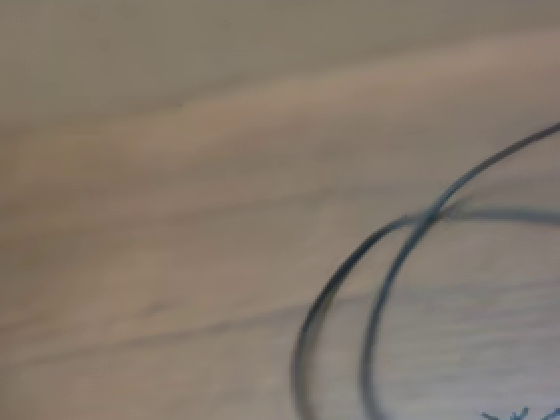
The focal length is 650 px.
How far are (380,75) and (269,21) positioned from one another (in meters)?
0.109

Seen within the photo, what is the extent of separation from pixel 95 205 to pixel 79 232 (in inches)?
1.21

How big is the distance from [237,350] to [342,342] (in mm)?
69

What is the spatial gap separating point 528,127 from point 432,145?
0.067 meters

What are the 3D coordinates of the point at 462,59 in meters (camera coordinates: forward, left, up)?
(0.578, -0.149, 0.126)

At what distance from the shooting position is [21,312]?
512 mm

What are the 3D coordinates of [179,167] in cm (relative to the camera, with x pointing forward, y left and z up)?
(58.3, 9.2, 3.8)

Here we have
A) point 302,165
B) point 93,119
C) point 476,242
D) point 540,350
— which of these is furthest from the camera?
point 93,119

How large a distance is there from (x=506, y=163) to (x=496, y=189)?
0.026m

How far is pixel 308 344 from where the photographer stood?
429 millimetres

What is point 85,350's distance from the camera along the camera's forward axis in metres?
0.469

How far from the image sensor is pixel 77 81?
65.6 cm

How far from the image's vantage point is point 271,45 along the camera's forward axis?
2.015ft

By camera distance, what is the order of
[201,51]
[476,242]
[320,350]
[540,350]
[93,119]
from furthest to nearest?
1. [93,119]
2. [201,51]
3. [476,242]
4. [320,350]
5. [540,350]

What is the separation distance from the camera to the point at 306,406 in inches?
15.74

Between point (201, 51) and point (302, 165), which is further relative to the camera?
point (201, 51)

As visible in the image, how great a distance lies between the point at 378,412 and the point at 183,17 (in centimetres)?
39.0

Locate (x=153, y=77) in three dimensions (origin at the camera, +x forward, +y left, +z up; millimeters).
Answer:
(648, 128, 133)

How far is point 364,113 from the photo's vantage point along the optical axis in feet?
1.856

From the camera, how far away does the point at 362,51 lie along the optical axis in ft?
2.011

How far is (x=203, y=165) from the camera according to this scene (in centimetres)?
57.4

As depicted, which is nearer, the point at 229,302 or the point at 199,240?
the point at 229,302

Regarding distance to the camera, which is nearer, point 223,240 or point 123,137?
point 223,240
